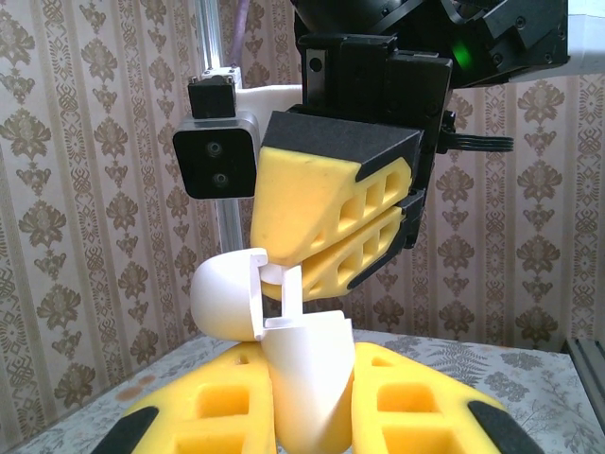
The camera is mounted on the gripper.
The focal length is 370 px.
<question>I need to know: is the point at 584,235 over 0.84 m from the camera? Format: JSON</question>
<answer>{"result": false}</answer>
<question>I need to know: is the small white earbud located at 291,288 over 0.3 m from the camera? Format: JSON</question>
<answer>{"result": false}</answer>
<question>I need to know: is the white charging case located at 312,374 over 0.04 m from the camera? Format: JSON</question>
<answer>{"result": true}</answer>
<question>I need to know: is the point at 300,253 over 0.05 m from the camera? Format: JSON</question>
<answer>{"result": true}</answer>
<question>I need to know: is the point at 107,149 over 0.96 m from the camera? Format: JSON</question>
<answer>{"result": false}</answer>
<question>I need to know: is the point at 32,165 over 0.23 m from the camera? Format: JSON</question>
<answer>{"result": true}</answer>
